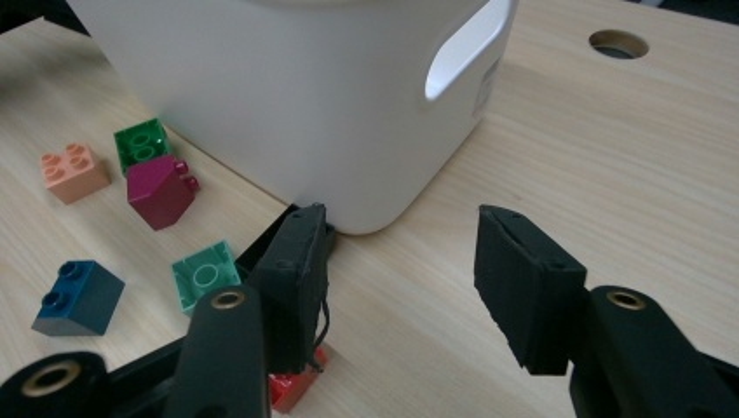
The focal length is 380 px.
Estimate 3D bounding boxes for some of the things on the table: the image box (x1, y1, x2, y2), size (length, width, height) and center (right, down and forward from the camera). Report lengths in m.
- dark blue toy block: [31, 261, 124, 336]; [0.033, 0.026, 0.033]; [-0.155, 0.049, 0.200] m
- red toy block: [127, 155, 199, 230]; [0.034, 0.033, 0.031]; [-0.130, -0.010, 0.243] m

